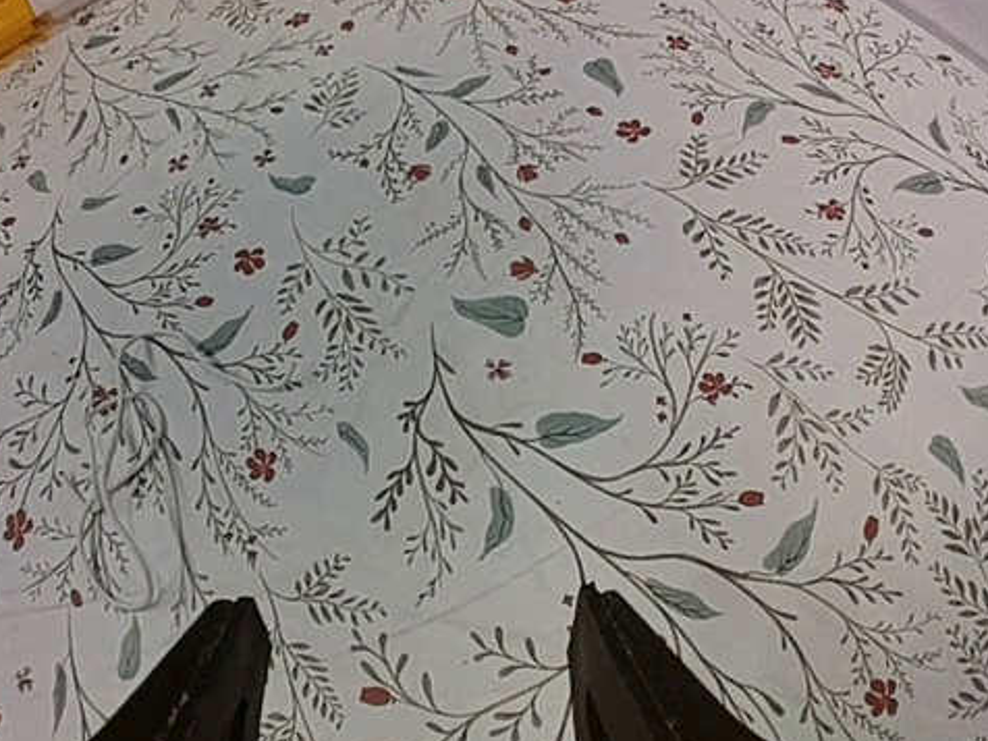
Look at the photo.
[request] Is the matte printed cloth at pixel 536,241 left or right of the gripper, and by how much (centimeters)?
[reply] Right by 5.9 centimeters
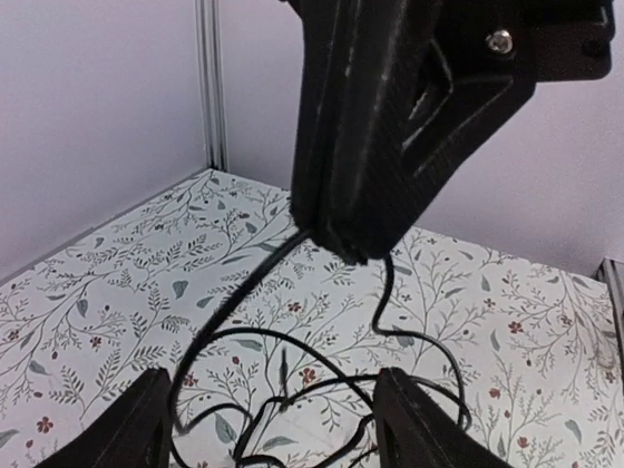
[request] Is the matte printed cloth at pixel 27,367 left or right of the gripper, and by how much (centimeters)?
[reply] Left by 24.8 centimeters
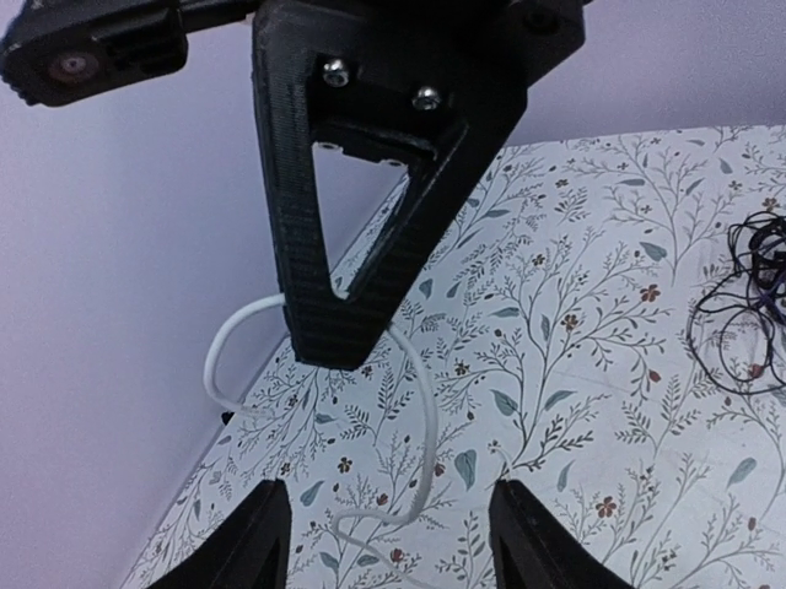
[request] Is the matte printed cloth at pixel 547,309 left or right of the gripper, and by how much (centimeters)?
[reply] Right by 14.2 centimeters
